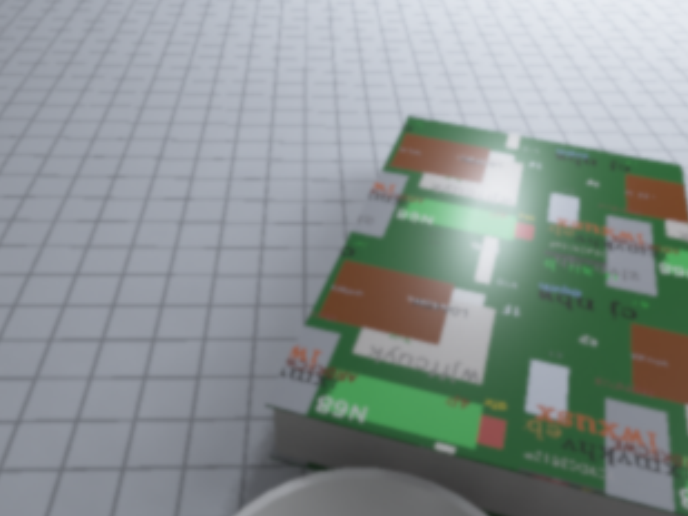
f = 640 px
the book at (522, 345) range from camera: 20.4 cm.
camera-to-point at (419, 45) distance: 46.9 cm.
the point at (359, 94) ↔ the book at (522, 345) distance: 24.1 cm.
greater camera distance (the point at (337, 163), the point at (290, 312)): The point at (337, 163).
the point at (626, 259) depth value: 24.2 cm.
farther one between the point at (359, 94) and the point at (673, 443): The point at (359, 94).
